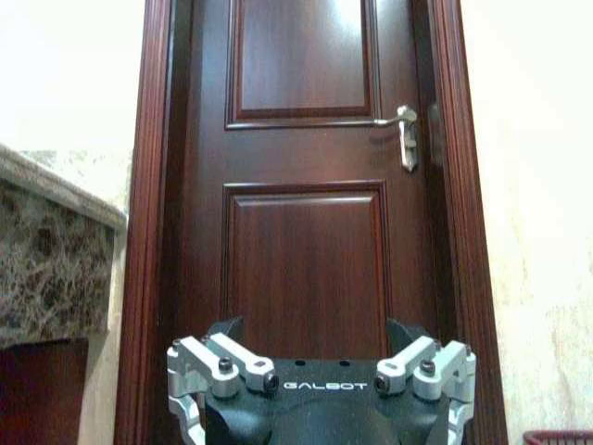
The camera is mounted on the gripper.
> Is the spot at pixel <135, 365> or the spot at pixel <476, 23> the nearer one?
the spot at pixel <135, 365>
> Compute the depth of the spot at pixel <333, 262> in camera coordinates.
80.8 centimetres
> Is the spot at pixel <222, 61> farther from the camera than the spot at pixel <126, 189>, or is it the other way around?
the spot at pixel <222, 61>
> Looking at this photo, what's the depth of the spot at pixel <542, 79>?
78.2 centimetres
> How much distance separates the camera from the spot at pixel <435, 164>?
79.7 centimetres
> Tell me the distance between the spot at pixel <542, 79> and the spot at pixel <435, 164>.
32.1 centimetres
